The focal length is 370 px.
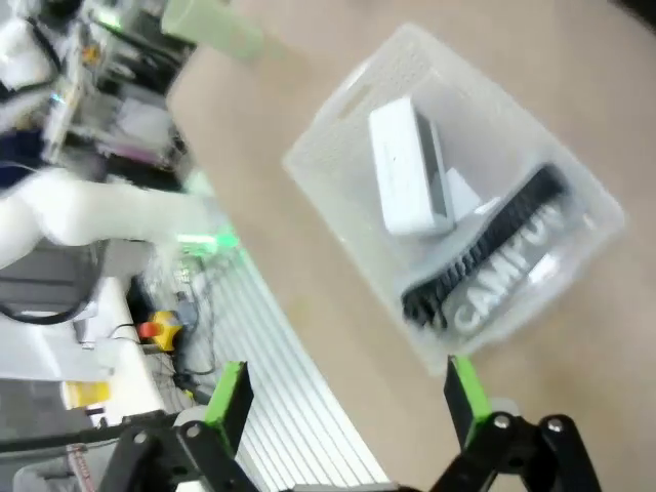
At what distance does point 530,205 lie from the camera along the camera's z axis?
247mm

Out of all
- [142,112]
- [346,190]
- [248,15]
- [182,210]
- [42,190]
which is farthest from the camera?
[142,112]

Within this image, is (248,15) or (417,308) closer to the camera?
(417,308)

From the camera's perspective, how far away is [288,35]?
53.0 cm

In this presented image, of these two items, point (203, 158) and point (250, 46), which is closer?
point (250, 46)

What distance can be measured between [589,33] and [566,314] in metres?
0.31

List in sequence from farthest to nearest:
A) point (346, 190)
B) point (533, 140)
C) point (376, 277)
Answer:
point (346, 190)
point (376, 277)
point (533, 140)

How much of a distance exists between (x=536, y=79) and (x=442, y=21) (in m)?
0.14

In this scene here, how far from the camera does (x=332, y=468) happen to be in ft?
1.99

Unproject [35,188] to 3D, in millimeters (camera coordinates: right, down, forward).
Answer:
(-531, -117, 515)

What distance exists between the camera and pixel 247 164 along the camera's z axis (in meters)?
0.57

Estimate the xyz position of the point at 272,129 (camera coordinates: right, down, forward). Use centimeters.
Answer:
(-8.6, -18.7, 53.8)

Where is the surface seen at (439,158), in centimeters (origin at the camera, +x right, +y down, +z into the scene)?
(11.7, -10.0, 37.1)

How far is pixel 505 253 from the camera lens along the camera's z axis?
11.90 inches

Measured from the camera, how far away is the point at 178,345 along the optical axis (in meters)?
0.87

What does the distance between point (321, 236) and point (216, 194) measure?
0.24 metres

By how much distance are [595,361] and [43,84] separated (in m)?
0.95

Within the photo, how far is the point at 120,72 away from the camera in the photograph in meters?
1.83

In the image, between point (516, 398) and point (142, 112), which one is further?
point (142, 112)

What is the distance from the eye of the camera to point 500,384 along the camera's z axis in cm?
33.3

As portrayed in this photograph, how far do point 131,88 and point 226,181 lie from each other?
191.8 centimetres

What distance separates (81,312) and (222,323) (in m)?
0.54

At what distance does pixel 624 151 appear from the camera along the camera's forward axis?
0.27 metres
